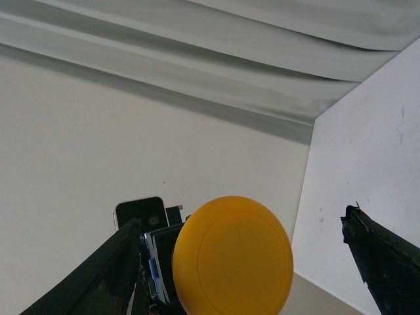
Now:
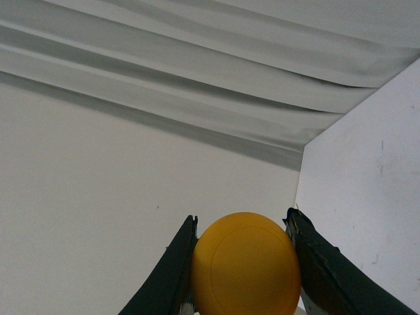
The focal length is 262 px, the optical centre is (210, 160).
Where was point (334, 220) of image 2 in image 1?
[346, 193]
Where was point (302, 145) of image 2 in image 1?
[313, 118]
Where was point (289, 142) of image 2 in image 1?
[300, 114]
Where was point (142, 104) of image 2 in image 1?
[145, 76]
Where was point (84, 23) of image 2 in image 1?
out of view
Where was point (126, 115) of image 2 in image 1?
[130, 89]
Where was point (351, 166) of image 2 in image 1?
[366, 137]
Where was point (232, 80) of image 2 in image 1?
[240, 45]
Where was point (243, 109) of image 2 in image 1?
[251, 79]
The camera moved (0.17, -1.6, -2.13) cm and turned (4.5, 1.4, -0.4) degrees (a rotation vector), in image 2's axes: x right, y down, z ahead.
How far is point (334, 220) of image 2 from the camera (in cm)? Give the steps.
Same point in image 1: (346, 193)
Lens distortion: small
With the camera's turn undone = (346, 193) rotated by (-4.5, -1.4, 0.4) degrees = (339, 215)
Parallax in x = 339 - 334 = 5 px, too small to triangulate
Estimated depth ≈ 57.7 cm
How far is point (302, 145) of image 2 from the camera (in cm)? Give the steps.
Same point in image 1: (313, 118)
Lens distortion: small
With the camera's turn undone = (313, 118) rotated by (-4.5, -1.4, 0.4) degrees = (305, 140)
Parallax in y = 140 - 145 = -5 px, too small to triangulate
Estimated depth ≈ 81.7 cm
